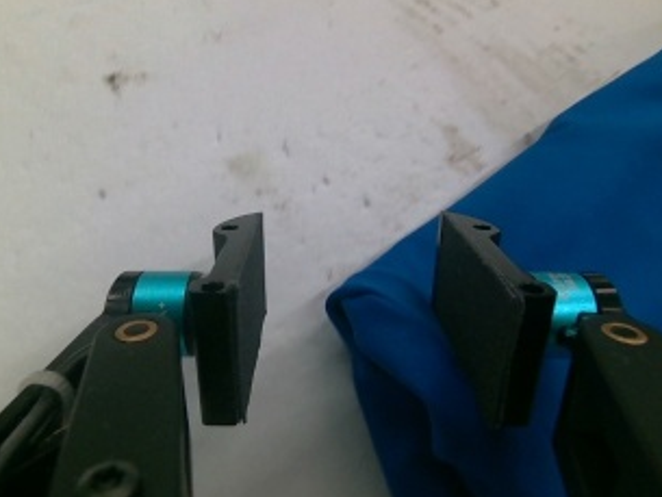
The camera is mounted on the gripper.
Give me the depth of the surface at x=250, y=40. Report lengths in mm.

171

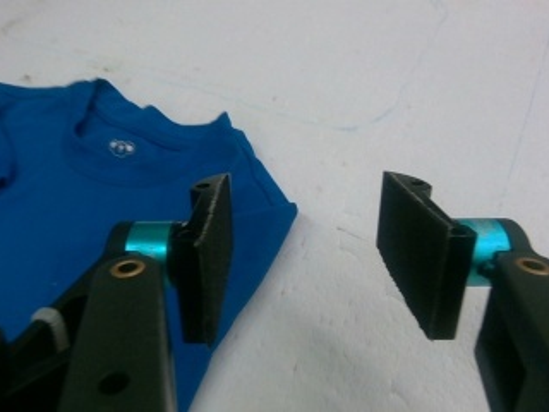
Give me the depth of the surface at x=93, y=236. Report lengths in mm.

199

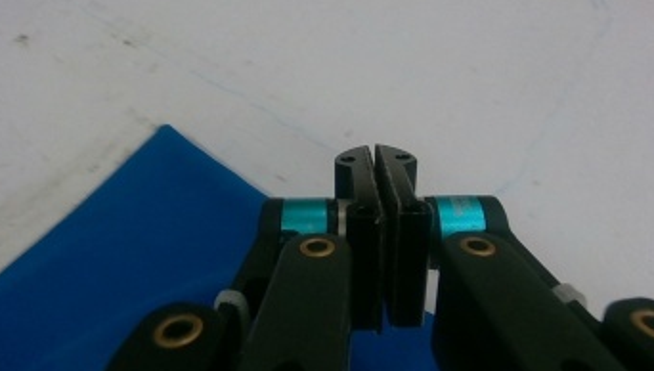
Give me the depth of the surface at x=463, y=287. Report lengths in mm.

65

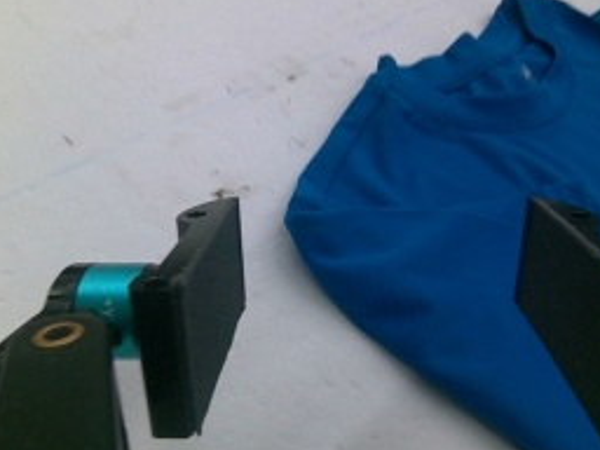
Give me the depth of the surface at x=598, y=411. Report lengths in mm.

74

